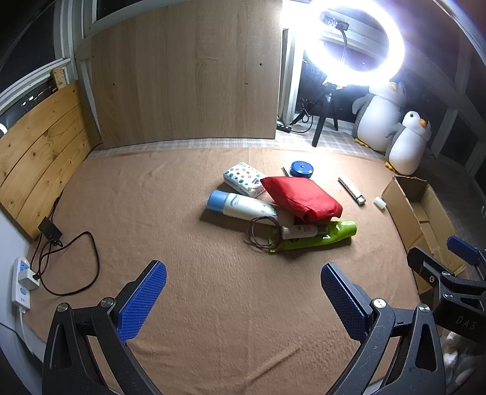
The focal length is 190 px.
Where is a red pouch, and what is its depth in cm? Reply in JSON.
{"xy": [301, 197], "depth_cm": 27.5}
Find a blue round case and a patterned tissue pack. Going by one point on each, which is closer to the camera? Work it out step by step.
Blue round case: at (301, 169), depth ≈ 38.0 cm
Patterned tissue pack: at (244, 179), depth ≈ 34.5 cm
Compare the depths: 34.5 < 38.0
Answer: patterned tissue pack
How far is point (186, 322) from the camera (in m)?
0.209
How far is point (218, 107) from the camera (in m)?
0.466
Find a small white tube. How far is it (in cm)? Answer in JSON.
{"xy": [299, 231], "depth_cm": 27.0}
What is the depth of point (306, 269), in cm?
26.0
